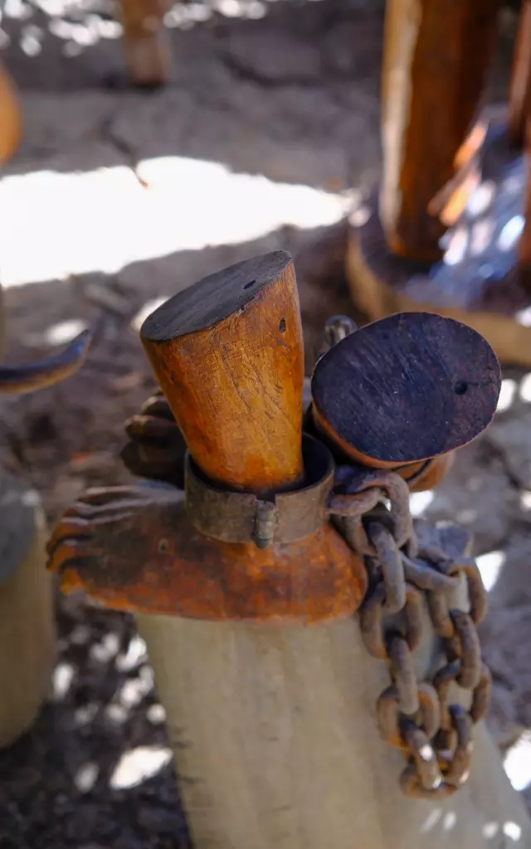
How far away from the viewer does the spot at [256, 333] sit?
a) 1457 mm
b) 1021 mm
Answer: b)
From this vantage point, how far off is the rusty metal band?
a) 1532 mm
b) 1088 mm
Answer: b)
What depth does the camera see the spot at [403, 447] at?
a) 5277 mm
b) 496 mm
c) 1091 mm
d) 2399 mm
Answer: c)
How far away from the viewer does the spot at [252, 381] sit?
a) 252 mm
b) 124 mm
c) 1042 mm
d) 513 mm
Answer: c)
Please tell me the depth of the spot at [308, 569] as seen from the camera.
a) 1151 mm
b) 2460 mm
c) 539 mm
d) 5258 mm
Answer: a)
